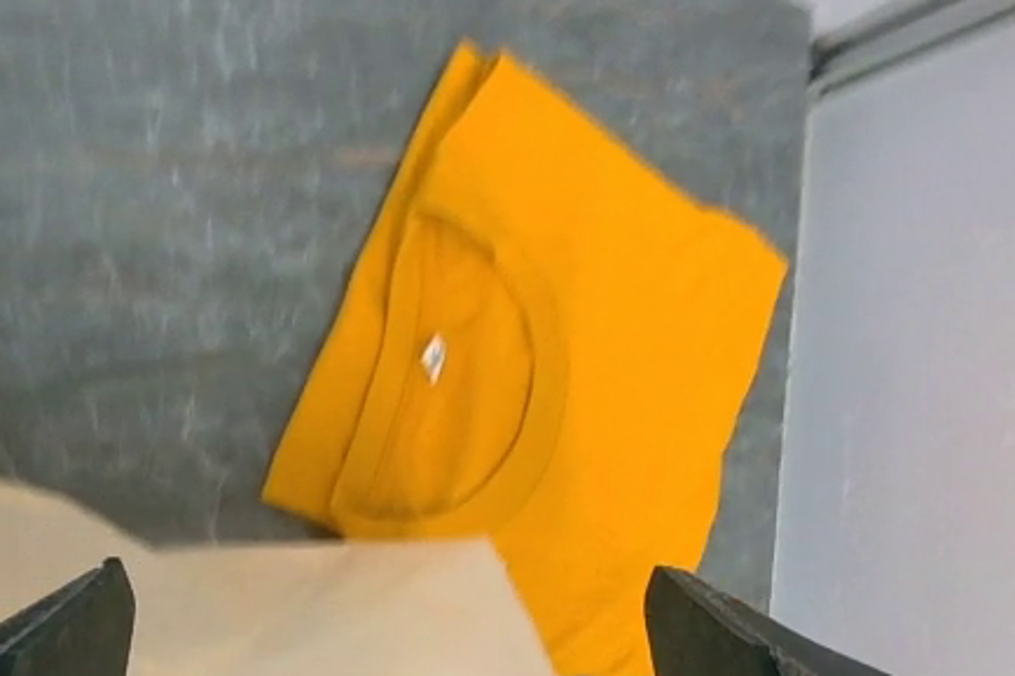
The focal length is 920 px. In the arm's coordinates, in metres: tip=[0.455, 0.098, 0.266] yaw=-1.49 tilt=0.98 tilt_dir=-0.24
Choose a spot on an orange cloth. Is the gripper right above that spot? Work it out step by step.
Orange cloth: at (534, 373)
Going straight down, the gripper lands at: (135, 527)
Gap right in the picture: about 0.185 m
Gap up in the picture: about 0.071 m
Picture right, in the arm's axes = (cos(yaw), sin(yaw)) = (cos(-1.49), sin(-1.49)) = (0.081, -0.997)
Picture up, in the arm's axes = (-sin(yaw), cos(yaw)) = (0.997, 0.081)
Move = gap right * picture right + gap up * picture up = 0.185 * (0.081, -0.997) + 0.071 * (0.997, 0.081) = (0.086, -0.179) m
Goal = tip + move = (0.455, 0.098) + (0.086, -0.179) = (0.541, -0.081) m
Length of the move = sqrt(0.086^2 + (-0.179)^2) = 0.199 m
Lined up (within 0.02 m)? 0.199 >= 0.02, so no
